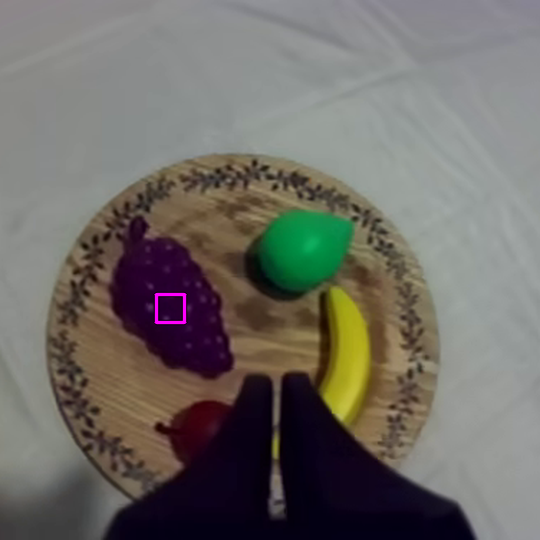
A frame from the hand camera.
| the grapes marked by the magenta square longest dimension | 11.8 cm. |
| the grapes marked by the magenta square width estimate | 7.1 cm. |
